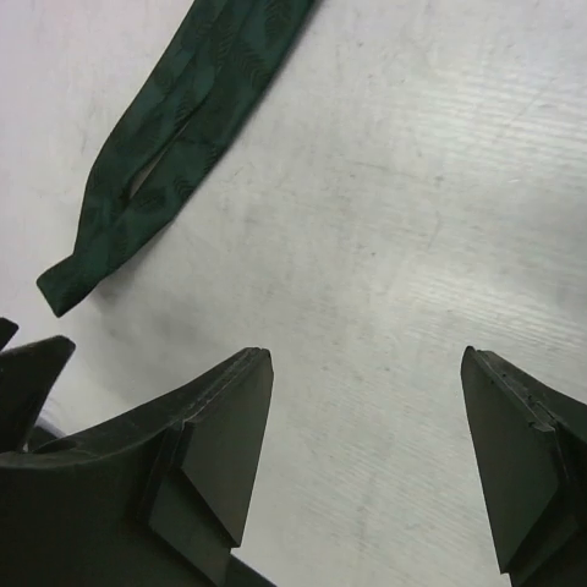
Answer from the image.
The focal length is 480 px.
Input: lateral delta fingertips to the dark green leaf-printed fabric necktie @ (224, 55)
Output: left: 0.081 m
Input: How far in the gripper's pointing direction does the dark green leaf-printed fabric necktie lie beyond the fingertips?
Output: approx. 0.206 m
